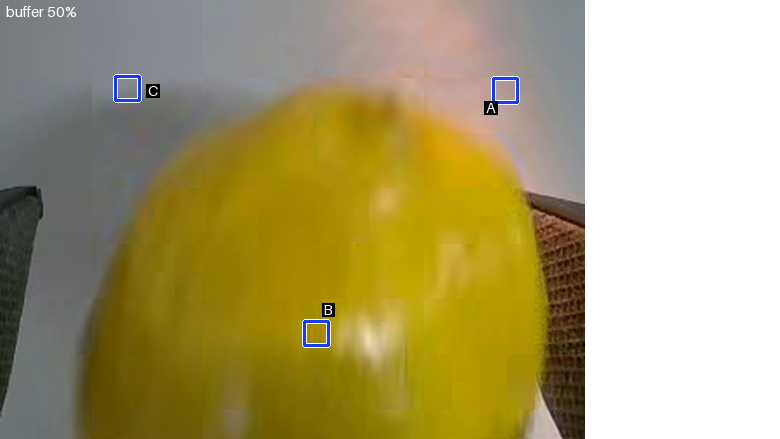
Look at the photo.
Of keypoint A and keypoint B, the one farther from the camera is keypoint A.
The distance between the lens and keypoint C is 118 mm.
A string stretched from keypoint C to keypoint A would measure 69 mm.
